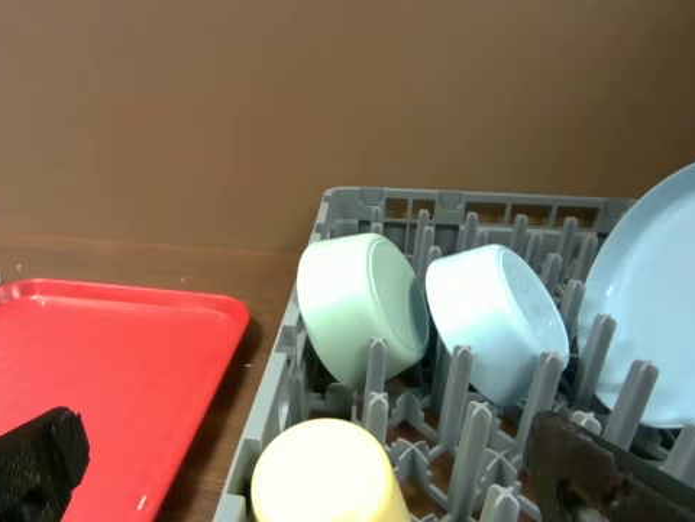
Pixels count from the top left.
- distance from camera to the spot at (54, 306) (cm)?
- approx. 48.1 centimetres
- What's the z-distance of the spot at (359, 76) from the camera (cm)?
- approx. 54.9 centimetres
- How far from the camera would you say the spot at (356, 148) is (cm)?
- approx. 58.4 centimetres
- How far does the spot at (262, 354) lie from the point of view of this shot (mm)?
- approx. 434 millimetres
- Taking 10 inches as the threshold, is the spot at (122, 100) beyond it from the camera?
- yes
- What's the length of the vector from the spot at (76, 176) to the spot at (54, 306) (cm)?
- approx. 23.0 centimetres
